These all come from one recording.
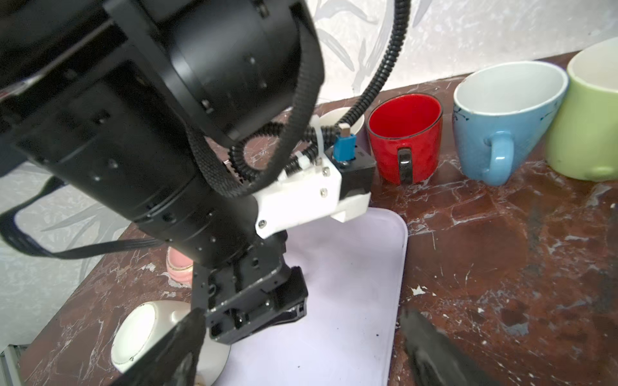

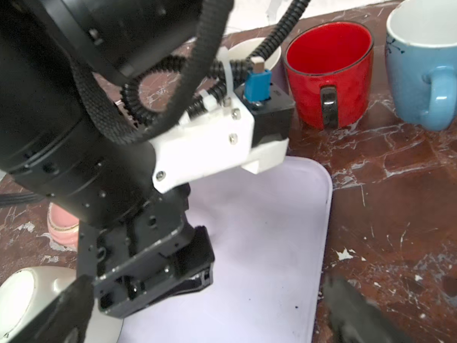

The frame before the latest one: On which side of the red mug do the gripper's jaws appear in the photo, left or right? Left.
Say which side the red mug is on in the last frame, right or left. Right.
